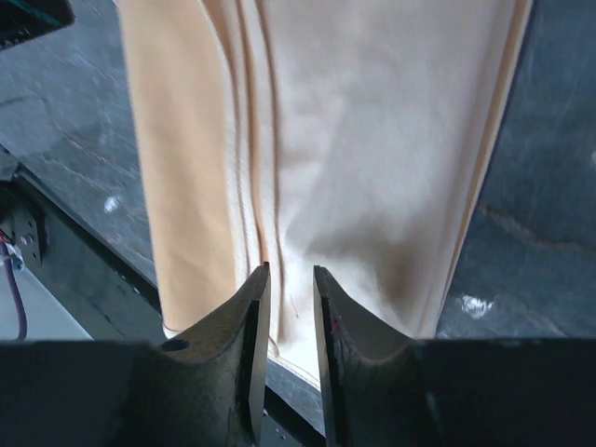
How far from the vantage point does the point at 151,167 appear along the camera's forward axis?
0.191 m

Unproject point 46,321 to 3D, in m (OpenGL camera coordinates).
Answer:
(-0.304, -0.118, -0.437)

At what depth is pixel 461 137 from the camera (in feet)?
0.386

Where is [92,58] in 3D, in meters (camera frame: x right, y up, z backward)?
(-0.122, 0.099, -0.215)

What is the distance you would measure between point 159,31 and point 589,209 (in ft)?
0.580

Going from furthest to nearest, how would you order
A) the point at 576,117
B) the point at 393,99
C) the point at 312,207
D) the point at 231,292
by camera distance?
the point at 231,292 → the point at 312,207 → the point at 393,99 → the point at 576,117

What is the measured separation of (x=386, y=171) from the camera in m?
0.132

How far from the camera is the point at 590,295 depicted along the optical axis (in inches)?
4.47

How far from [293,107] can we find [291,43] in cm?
2.3

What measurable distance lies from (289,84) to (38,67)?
0.720 feet

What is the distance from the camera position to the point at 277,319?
19.0 cm

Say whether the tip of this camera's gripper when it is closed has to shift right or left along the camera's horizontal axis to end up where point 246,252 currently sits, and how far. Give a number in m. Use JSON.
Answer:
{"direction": "left", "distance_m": 0.023}

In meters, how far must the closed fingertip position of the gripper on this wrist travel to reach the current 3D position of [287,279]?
0.027

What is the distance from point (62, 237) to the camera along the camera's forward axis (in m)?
0.328

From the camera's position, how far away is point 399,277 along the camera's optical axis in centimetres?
14.3

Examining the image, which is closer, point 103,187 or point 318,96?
point 318,96

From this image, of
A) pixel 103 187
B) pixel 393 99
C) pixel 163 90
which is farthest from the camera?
pixel 103 187

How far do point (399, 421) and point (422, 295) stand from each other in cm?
11.1

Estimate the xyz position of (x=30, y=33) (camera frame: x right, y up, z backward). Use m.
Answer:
(-0.076, 0.055, -0.104)

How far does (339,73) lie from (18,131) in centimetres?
31.1

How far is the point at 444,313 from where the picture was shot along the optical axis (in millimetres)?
143

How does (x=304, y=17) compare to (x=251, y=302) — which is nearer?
(x=251, y=302)

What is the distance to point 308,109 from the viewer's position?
14.0 centimetres

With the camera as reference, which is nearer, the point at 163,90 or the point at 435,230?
the point at 435,230

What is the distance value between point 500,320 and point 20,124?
36.9 centimetres

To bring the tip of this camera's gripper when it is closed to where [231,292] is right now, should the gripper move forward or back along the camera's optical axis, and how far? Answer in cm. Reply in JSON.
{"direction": "forward", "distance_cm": 5.1}

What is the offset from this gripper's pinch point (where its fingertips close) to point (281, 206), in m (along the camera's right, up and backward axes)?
(-0.005, 0.029, -0.012)
